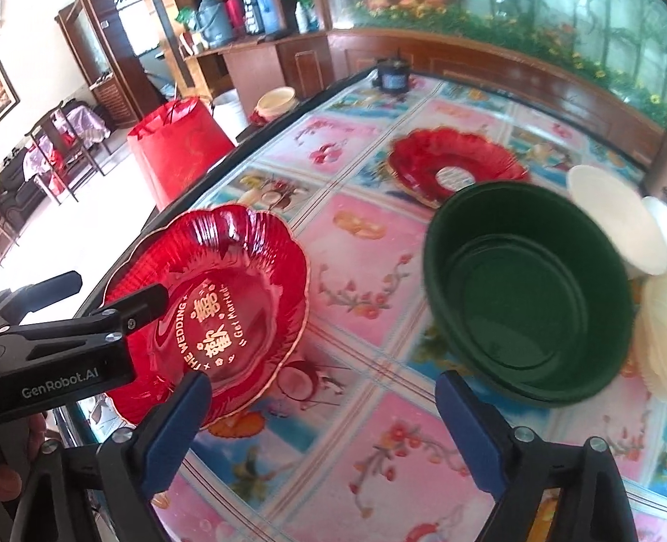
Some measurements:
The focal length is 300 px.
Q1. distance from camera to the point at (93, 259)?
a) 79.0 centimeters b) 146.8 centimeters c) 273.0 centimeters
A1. b

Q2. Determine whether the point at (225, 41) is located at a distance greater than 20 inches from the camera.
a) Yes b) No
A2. a

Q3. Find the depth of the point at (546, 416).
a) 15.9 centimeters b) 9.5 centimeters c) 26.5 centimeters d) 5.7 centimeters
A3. a

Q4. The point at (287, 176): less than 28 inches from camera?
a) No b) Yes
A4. b

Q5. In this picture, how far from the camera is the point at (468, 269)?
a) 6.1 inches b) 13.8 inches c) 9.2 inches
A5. c

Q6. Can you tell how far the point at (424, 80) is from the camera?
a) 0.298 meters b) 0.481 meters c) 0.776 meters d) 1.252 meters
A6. b

